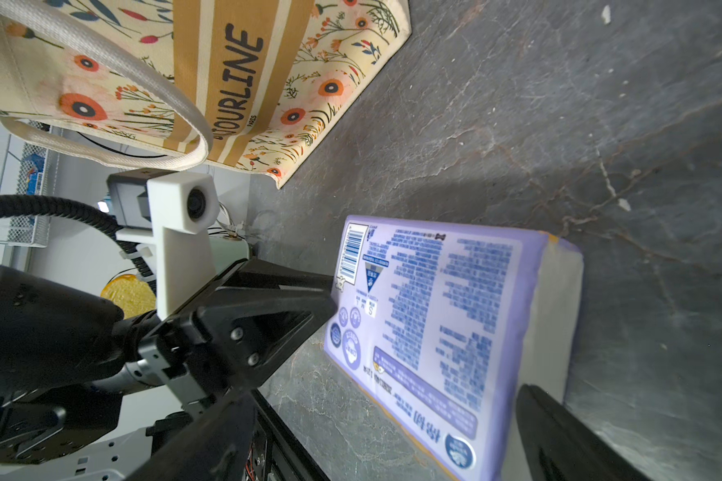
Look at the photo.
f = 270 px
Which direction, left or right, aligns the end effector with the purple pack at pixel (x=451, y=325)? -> Right.
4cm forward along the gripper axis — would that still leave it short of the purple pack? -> No.
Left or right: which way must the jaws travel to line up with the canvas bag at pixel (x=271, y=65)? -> Left.
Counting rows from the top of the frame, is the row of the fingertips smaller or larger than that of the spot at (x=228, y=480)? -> Smaller.
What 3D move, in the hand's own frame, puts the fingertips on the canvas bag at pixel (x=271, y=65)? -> 11.5cm left, 11.5cm up, 25.5cm forward.
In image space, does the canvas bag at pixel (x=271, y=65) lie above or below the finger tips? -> Above.
